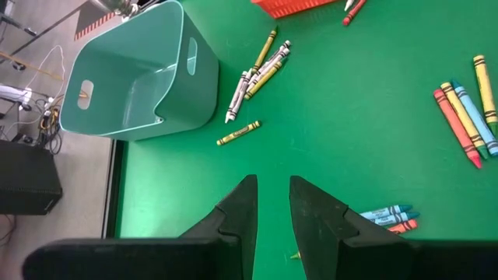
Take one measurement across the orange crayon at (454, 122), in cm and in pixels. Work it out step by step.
Physical size ≈ 9.1 cm
Opposite edges: (436, 90), (480, 167)
Apparent size = √((480 − 436)² + (167 − 90)²) = 89 px
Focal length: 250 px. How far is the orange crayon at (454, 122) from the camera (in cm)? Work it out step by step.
Distance from the camera = focal length × physical size ÷ apparent size = 250 × 9.1 ÷ 89 = 25.6 cm
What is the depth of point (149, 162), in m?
0.48
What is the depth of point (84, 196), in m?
1.97
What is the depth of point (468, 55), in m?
0.28
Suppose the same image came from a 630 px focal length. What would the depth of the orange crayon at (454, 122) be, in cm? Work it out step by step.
Distance from the camera = focal length × physical size ÷ apparent size = 630 × 9.1 ÷ 89 = 64.4 cm
